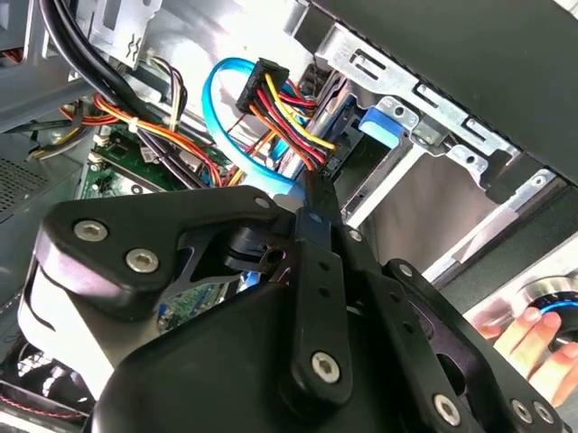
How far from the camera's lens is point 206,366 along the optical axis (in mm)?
62

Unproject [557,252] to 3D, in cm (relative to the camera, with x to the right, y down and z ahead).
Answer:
(26.0, 3.6, 34.1)

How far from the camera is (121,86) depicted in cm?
21.1

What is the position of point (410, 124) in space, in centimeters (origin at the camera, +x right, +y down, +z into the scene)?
(4.7, -3.5, 13.7)

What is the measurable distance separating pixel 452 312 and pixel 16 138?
0.392m

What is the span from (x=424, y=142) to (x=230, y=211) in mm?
87

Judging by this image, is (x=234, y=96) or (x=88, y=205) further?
(x=234, y=96)

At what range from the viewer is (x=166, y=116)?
1.007 feet

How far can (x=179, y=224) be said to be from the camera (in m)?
0.088

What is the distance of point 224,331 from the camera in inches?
2.75

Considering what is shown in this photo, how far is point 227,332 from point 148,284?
1.8 cm

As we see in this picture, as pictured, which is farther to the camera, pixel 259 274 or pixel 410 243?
pixel 410 243

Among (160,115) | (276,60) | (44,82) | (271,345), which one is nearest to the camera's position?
(271,345)

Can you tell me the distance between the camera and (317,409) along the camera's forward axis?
6.0cm

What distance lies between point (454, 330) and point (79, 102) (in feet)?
0.974

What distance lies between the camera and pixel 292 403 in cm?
6.2

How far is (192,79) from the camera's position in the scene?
298 millimetres

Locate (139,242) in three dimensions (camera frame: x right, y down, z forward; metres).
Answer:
(-0.032, 0.006, 0.077)

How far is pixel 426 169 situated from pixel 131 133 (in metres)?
0.251

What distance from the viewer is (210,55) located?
284 millimetres

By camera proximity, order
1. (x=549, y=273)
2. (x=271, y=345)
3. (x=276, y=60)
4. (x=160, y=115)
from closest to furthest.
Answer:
(x=271, y=345) → (x=276, y=60) → (x=160, y=115) → (x=549, y=273)

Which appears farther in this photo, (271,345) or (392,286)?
(392,286)

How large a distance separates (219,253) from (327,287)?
0.127ft
